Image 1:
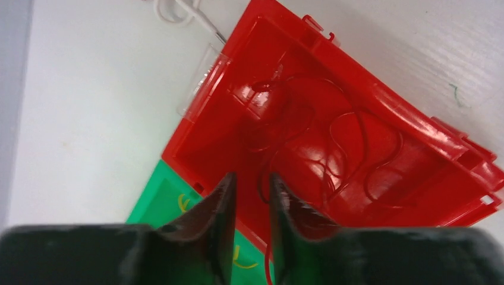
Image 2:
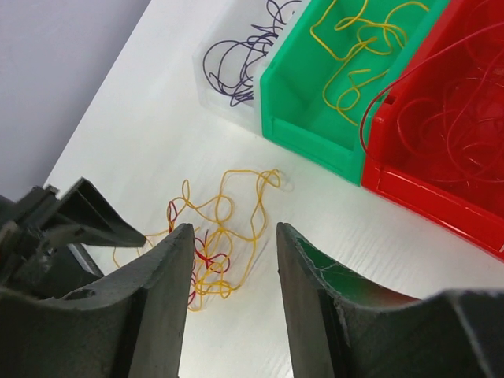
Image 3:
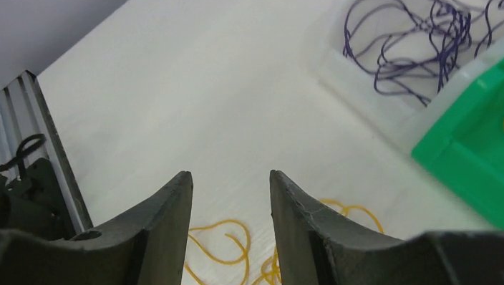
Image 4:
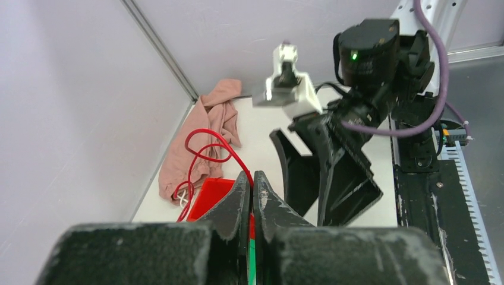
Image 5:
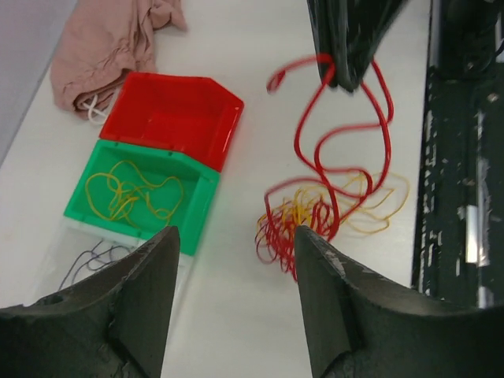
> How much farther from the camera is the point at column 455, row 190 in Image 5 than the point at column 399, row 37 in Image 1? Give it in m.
0.264 metres.
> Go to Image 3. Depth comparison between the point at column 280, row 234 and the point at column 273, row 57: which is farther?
The point at column 273, row 57.
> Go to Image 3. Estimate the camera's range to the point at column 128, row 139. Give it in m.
Approx. 0.361 metres.
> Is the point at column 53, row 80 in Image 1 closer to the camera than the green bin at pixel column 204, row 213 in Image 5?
Yes.
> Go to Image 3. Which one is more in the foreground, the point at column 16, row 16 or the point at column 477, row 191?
The point at column 477, row 191.
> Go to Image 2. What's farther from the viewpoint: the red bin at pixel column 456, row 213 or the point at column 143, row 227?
The point at column 143, row 227.
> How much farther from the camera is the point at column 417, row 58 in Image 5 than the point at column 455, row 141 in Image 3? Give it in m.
0.304 metres.
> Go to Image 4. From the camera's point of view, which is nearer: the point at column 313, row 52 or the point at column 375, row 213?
The point at column 375, row 213.
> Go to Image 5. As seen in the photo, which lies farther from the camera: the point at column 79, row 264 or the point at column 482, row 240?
The point at column 79, row 264.
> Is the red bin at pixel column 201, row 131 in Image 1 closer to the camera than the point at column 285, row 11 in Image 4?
Yes.
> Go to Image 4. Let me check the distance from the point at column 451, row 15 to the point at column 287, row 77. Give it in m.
Approx. 0.359 metres.
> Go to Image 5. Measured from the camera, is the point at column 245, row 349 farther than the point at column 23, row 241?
No.
